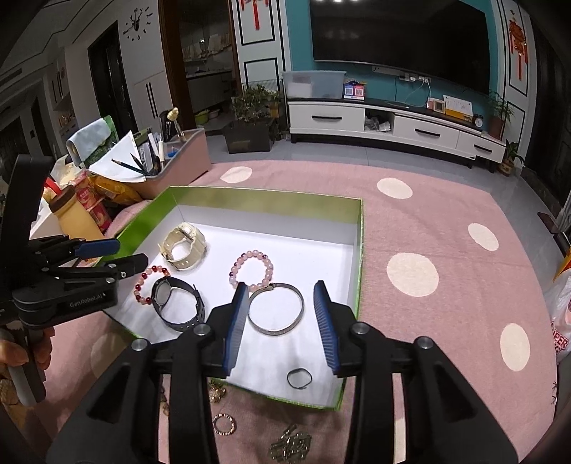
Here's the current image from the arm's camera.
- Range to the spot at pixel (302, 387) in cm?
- It's about 15.7 cm away.
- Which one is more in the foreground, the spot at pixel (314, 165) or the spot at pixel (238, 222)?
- The spot at pixel (238, 222) sits closer.
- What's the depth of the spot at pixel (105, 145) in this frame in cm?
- It's roughly 43.9 cm from the lens.
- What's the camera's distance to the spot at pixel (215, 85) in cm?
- About 284.3 cm from the camera.
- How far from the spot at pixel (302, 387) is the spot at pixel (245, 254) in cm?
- 17.3 cm
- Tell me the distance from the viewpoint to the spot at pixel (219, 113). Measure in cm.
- 323.3 cm from the camera.
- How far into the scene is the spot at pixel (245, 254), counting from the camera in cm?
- Estimated at 27.6 cm.
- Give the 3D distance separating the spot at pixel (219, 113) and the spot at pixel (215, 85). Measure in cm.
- Around 51.8 cm.
